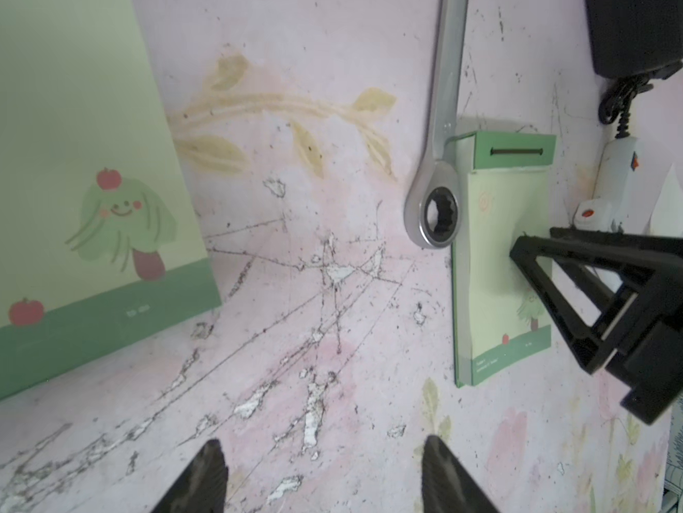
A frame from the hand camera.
Check the photo: how much farther is the point at (502, 384) than the point at (178, 441)? A rough figure will do.
Approximately 5 in
How do the point at (62, 248) and the point at (651, 24) compare, which is closer to the camera?
The point at (62, 248)
Say the depth of the point at (74, 303). A rough figure will do.
Approximately 4 in
The point at (34, 37) from the point at (74, 303), distance? A rough figure will do.
Approximately 3 in
